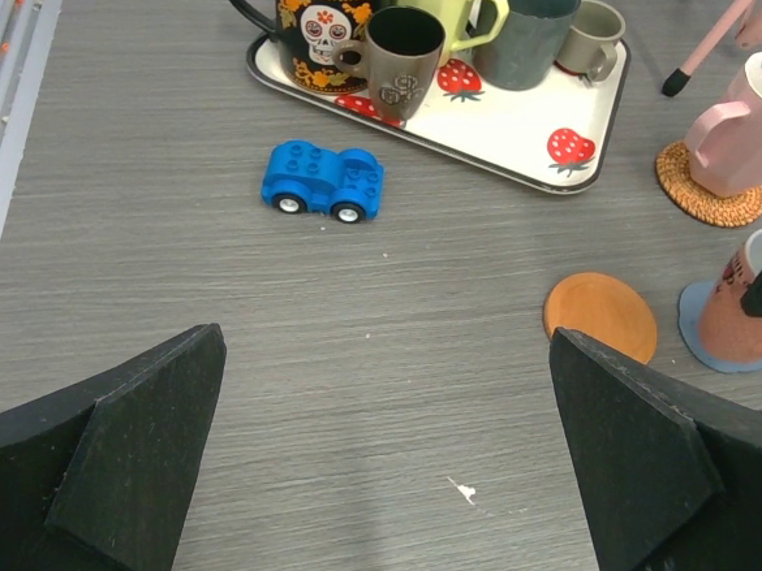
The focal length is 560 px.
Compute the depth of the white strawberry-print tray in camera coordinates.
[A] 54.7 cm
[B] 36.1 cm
A

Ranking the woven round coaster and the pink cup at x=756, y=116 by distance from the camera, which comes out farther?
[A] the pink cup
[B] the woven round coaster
B

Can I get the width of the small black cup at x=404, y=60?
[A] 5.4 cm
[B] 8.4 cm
B

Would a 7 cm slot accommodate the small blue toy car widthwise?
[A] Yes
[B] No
A

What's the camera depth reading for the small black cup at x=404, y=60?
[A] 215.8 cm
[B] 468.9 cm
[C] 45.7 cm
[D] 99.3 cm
C

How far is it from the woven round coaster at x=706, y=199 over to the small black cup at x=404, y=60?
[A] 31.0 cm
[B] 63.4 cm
A

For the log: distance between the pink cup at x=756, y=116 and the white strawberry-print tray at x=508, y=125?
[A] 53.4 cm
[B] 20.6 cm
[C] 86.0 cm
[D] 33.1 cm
B

